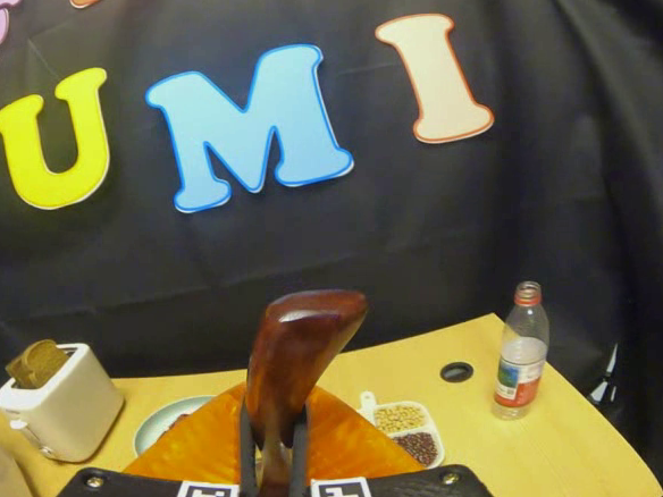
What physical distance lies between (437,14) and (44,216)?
3.216 ft

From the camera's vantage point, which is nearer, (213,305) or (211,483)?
(211,483)

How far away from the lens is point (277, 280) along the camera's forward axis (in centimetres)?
69.3

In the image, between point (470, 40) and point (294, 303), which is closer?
point (294, 303)

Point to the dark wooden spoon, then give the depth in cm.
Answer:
(294,342), 8.4 cm

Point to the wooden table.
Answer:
(561, 472)

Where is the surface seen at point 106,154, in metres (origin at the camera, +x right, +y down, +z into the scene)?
(-0.436, -0.207, 0.594)

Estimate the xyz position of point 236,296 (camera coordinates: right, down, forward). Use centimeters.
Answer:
(-18.3, 10.9, 69.4)

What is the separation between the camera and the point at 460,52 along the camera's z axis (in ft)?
2.009

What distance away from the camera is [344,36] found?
0.598m

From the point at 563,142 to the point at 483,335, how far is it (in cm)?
44.6

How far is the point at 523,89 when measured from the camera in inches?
23.88

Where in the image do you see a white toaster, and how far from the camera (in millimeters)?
(63, 404), 375 millimeters

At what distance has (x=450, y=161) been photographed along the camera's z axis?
0.662 m

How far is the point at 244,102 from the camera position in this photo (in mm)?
611

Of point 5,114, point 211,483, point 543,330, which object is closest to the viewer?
point 211,483

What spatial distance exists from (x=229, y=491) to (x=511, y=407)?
1.459ft

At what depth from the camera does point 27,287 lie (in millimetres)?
637

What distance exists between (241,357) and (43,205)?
575 mm

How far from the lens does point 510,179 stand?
2.221 ft

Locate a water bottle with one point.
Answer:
[522,364]

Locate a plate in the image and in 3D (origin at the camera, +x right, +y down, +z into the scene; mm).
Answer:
(165, 420), at (-256, 327, 491)
